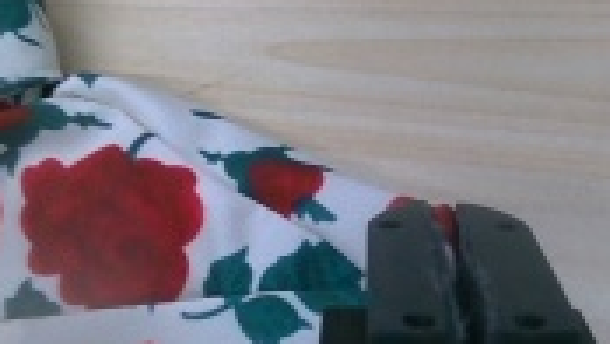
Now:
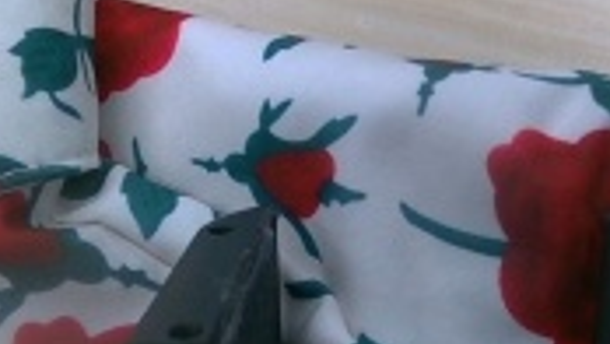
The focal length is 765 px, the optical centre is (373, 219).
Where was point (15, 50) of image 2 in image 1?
moved
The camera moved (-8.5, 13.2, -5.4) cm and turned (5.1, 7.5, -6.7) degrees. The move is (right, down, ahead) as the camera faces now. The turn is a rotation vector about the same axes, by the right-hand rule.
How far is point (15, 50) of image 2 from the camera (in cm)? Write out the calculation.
In image 1: it moved, so can't triangulate
Depth by eye ~ 10.6 cm
